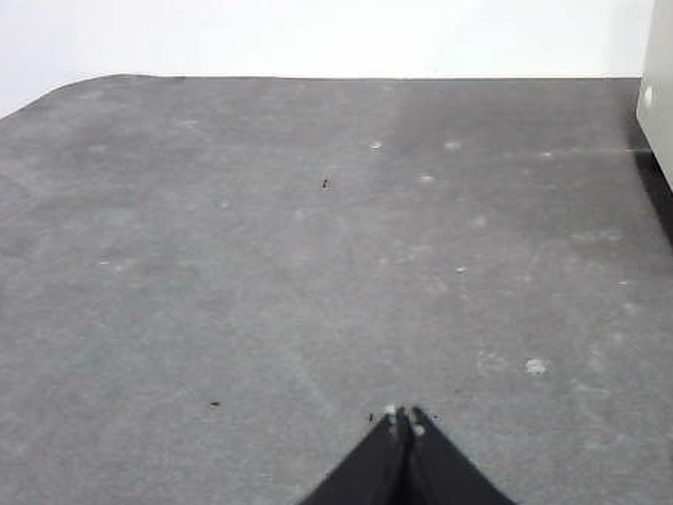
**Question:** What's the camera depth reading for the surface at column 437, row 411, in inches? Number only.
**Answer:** 11.9

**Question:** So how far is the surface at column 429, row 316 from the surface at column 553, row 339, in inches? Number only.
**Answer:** 2.6

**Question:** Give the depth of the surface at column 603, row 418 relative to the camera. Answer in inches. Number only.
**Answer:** 11.4

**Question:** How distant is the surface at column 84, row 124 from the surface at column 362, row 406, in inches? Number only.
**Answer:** 19.1

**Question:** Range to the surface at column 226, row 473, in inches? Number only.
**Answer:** 11.2

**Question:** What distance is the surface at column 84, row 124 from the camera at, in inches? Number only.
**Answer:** 26.9

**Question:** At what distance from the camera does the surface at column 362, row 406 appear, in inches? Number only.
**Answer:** 12.2

